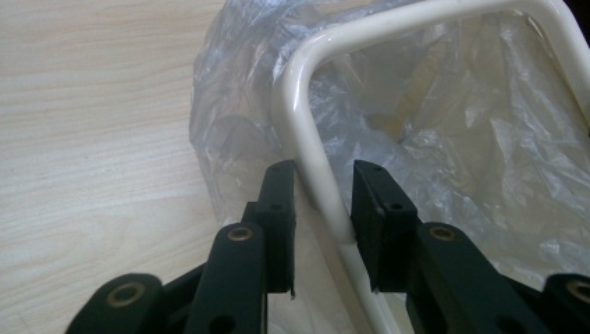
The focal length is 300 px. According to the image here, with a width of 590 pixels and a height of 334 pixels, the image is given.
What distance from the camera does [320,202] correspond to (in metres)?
0.10

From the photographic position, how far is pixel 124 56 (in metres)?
0.24

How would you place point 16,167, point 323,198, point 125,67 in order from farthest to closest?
point 125,67
point 16,167
point 323,198

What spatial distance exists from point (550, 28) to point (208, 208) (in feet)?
0.77

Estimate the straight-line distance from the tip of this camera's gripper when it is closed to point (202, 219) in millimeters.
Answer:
149

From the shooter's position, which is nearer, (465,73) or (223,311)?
(223,311)

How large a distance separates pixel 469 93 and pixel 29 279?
0.999 ft

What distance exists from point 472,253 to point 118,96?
25.8 cm

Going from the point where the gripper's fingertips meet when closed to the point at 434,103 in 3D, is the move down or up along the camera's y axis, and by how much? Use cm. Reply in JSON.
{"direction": "up", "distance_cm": 4.9}

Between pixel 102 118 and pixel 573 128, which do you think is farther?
pixel 102 118

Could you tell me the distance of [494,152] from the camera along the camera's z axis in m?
0.18

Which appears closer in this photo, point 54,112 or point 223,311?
point 223,311

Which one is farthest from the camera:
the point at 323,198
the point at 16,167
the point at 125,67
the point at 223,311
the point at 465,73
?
the point at 125,67

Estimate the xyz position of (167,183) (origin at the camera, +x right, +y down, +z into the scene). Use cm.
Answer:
(-9.9, 1.2, 23.3)

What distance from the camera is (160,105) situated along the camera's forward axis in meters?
0.24

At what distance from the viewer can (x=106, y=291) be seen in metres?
0.06

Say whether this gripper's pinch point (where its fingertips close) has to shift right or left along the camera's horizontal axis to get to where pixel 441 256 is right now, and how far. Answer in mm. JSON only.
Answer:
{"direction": "right", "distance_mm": 21}

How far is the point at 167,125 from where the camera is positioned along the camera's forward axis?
24.2 cm

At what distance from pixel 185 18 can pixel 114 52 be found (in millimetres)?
67

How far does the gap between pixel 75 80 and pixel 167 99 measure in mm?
67

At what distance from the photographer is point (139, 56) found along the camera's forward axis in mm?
248

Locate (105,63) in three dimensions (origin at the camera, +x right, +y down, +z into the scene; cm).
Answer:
(-15.2, -8.3, 23.9)

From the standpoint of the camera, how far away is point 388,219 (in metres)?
0.07

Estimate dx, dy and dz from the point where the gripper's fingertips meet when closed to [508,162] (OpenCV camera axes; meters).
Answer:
(0.117, -0.010, 0.064)

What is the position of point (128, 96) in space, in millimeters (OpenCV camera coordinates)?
(-132, -56, 238)

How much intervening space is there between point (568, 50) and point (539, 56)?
0.02 meters

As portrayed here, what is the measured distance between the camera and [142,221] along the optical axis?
0.729ft
